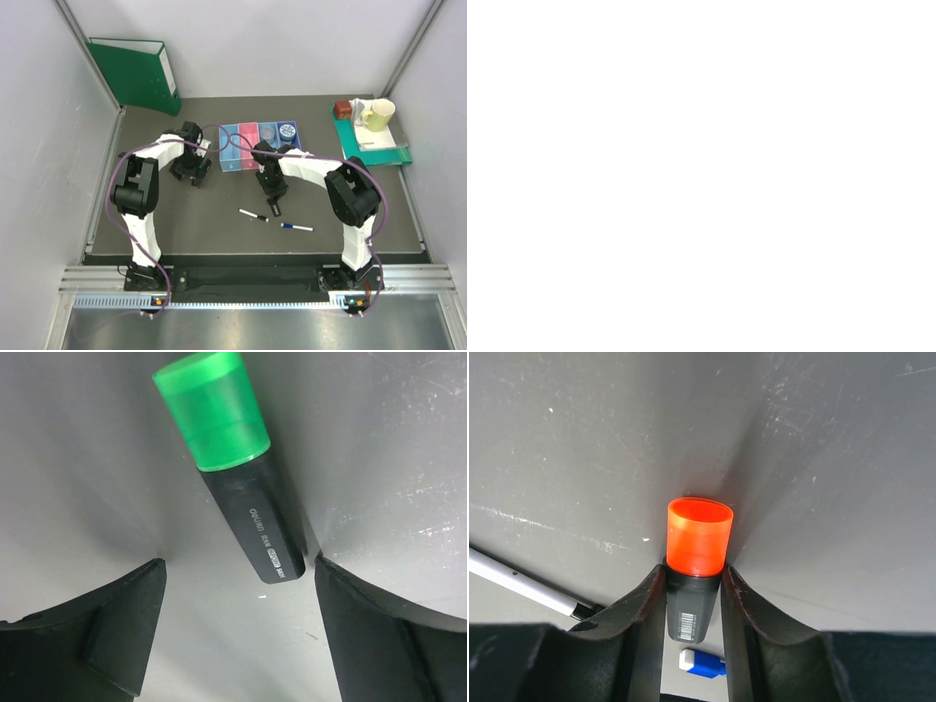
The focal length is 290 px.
<question>Depth reading at the green-capped highlighter at x=248, y=498, in centimeters?</question>
<answer>10.2 cm</answer>
<question>Relative to the camera, is the spot at x=290, y=540 nearer than the spot at x=189, y=605?</question>
<answer>Yes</answer>
<question>Let me know the depth of the spot at x=97, y=460. (in centimeters)</question>
<answer>11.3 cm</answer>
<question>Which is farther away in this picture, the spot at x=226, y=567 or the spot at x=138, y=369?</question>
<answer>The spot at x=226, y=567</answer>
<question>What's the z-distance of the spot at x=391, y=398 from the camera, in centimeters?</question>
<answer>9.2 cm</answer>
<question>What depth does the camera see the spot at x=391, y=408 at, in centimeters?</question>
<answer>9.4 cm</answer>
<question>Taking depth into account, what's the distance between the spot at x=391, y=408 and the green-capped highlighter at x=248, y=498, in centimeters?</question>
<answer>5.7 cm</answer>
